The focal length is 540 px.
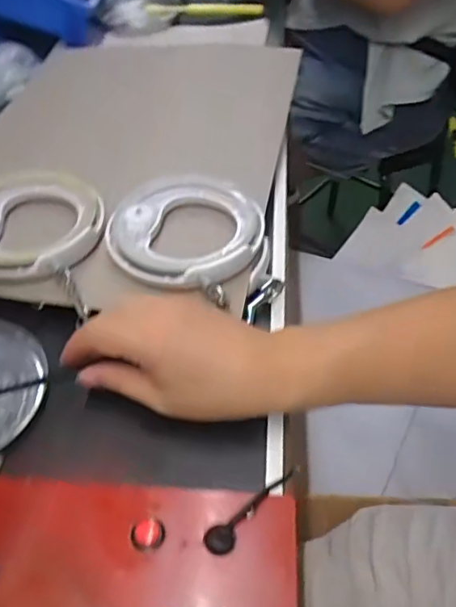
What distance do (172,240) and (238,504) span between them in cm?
28.1

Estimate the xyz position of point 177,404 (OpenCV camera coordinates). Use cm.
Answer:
(-3.3, 6.7, 35.4)

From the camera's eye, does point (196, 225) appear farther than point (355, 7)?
No

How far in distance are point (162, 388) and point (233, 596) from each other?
12.9 centimetres

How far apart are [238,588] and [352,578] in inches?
10.03

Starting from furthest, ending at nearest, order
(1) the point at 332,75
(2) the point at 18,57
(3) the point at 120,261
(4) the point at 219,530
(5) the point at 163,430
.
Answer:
1. (1) the point at 332,75
2. (2) the point at 18,57
3. (3) the point at 120,261
4. (5) the point at 163,430
5. (4) the point at 219,530

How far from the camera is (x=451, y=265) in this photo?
0.90 meters

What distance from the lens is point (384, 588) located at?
0.46 m

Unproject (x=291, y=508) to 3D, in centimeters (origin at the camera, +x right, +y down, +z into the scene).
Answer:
(3.6, 11.7, 30.3)

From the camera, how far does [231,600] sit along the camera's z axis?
10.70 inches

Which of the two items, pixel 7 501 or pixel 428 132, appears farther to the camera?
pixel 428 132

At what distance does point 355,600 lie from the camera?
47.2 cm

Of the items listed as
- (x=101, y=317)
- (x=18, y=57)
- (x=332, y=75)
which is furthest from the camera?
(x=332, y=75)

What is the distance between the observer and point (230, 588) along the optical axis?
27.6cm

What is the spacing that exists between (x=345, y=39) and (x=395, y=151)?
0.757 feet

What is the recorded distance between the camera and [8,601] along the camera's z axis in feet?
0.81

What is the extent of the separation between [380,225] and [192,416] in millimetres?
725

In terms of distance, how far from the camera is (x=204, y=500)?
1.010 feet

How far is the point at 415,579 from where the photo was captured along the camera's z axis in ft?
1.50

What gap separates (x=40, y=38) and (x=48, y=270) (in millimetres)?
524

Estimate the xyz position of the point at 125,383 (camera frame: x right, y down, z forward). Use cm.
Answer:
(-7.1, 5.5, 37.0)

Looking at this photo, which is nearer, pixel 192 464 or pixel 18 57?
pixel 192 464

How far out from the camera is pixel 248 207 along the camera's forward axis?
487 mm
